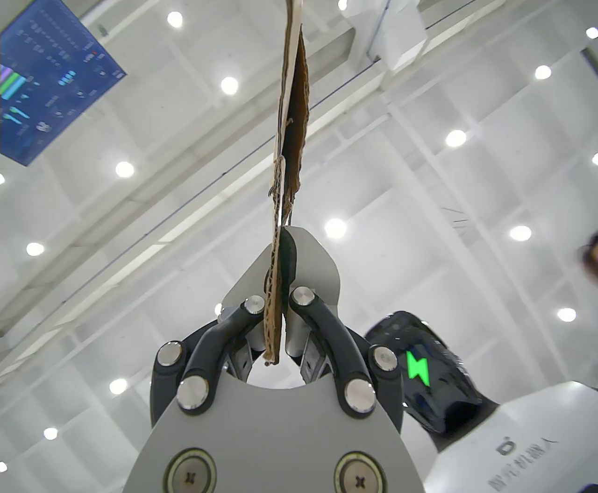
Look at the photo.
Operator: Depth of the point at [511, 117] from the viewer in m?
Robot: 2.91
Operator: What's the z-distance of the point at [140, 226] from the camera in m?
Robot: 3.58
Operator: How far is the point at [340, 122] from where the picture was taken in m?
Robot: 3.27
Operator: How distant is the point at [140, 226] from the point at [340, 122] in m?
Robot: 3.52
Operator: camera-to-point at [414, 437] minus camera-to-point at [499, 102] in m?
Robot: 0.47
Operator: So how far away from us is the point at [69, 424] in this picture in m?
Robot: 3.62
